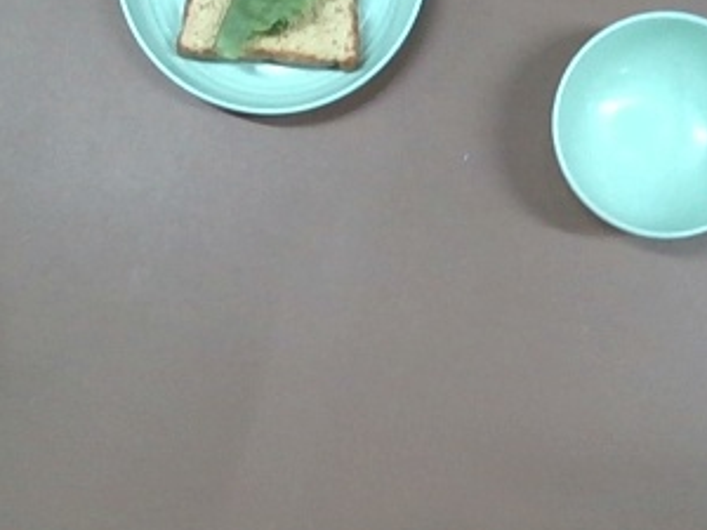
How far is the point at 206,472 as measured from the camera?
59.9 centimetres

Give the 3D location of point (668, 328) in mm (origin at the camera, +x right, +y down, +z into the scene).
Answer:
(204, 41, 582)

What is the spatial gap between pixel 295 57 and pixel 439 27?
9.7 centimetres

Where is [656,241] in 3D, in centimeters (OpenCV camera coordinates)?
(19.7, -1.5, 58.3)

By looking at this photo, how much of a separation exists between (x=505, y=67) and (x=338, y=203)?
0.462ft

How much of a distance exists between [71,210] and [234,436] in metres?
0.183

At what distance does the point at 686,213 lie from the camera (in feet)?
1.801

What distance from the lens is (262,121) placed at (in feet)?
1.975

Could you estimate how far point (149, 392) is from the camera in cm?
60.2

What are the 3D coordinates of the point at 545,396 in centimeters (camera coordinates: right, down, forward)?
(12.5, 8.5, 58.6)

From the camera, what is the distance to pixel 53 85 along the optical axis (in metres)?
0.611

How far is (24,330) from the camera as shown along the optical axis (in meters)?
0.609

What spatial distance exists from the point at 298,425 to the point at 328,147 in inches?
7.17

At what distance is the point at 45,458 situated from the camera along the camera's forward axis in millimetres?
606

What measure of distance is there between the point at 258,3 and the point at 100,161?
14.9 cm

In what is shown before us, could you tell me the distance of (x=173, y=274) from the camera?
1.980 feet

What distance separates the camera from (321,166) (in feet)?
1.965

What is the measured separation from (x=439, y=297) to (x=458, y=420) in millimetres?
80
